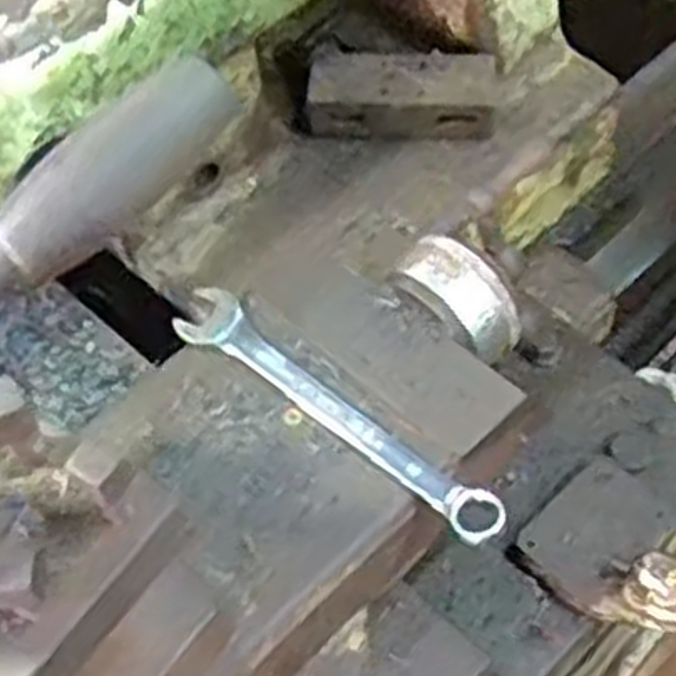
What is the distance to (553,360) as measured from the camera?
0.65 meters

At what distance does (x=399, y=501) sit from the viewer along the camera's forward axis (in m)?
0.48

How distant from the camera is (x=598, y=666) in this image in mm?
673

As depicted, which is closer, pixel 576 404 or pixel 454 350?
pixel 454 350

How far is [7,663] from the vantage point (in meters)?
0.34

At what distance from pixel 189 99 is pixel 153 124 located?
0.01 metres

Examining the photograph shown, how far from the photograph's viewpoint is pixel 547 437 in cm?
62.9

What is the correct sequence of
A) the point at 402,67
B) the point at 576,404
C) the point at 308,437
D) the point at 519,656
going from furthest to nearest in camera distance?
the point at 402,67, the point at 576,404, the point at 519,656, the point at 308,437

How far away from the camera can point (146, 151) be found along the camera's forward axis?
0.35 m

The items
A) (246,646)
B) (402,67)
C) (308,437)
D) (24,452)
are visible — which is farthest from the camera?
(402,67)

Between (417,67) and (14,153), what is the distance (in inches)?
10.42

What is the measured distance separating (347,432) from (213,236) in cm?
21.7

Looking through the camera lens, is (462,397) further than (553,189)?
No

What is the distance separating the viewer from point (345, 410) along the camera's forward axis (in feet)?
1.68

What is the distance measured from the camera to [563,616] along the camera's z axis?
566 mm

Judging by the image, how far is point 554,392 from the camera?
642mm

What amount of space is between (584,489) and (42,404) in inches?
11.20

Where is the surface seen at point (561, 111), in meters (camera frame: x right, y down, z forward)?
(0.141, -0.142, 0.731)

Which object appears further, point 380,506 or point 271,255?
point 271,255

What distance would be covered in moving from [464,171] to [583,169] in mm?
120

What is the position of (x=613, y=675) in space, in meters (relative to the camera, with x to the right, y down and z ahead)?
(0.170, 0.209, 0.687)

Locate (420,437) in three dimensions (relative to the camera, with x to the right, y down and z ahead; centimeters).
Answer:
(3.6, 4.4, 50.2)

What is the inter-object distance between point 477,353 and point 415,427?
57 mm
